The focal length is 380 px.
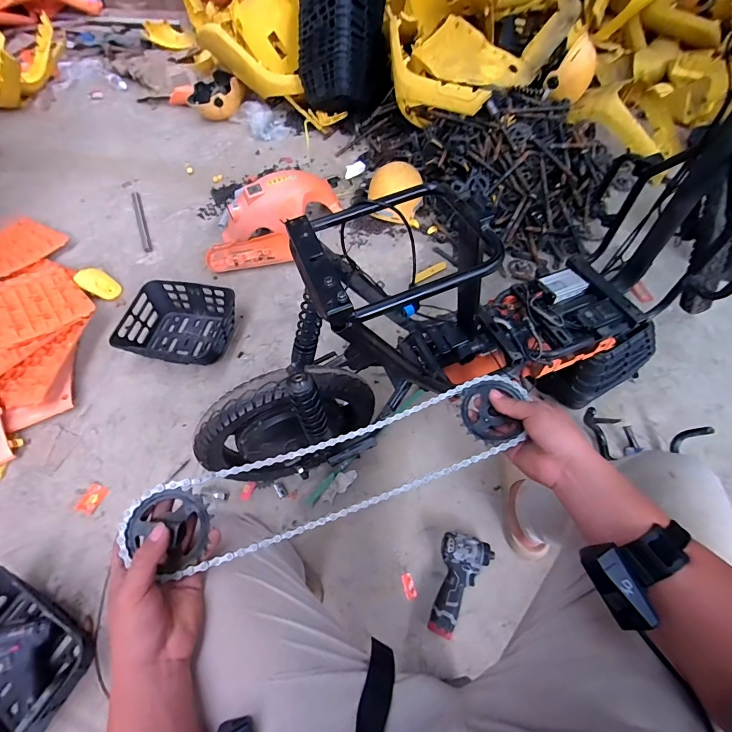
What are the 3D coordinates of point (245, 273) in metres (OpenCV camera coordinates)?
(-0.419, -0.322, 1.319)

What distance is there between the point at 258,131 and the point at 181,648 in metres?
1.85

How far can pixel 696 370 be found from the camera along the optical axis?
3.214 feet

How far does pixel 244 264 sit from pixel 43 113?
4.833 ft

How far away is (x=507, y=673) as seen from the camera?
404mm

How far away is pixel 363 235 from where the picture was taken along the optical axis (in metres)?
1.36

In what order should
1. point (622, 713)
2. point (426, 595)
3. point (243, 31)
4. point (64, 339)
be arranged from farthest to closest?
point (243, 31)
point (64, 339)
point (426, 595)
point (622, 713)

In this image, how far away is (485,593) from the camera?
0.83m

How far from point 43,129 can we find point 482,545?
2484 millimetres

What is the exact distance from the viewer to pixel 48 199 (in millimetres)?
1527

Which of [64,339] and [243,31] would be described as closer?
[64,339]

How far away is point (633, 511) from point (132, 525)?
0.50 meters

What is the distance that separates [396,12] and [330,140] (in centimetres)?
46.9

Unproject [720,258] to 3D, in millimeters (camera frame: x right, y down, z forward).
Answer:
(681, -207, 728)

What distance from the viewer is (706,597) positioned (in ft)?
1.07

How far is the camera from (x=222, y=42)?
1.52 meters

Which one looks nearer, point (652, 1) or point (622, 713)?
point (622, 713)

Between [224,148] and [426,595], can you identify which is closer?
[426,595]

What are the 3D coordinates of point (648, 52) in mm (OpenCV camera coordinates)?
(1004, -1116, 1348)

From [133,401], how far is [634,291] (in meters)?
1.49

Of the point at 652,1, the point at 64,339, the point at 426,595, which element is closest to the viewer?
the point at 426,595

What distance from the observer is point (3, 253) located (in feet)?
4.34

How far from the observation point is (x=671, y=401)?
3.145ft
